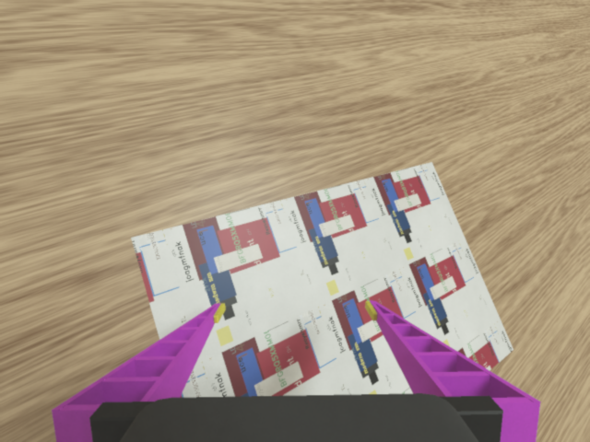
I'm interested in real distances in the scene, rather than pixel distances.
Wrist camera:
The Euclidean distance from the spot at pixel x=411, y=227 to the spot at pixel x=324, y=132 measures 125 millimeters.
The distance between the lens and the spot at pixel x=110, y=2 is 212 millimeters.
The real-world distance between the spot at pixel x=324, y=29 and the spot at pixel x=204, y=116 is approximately 177 millimeters.
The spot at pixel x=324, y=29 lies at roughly 295 millimeters from the camera.
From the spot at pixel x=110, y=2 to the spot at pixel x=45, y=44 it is 61 millimeters.
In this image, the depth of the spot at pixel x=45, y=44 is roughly 187 millimeters.
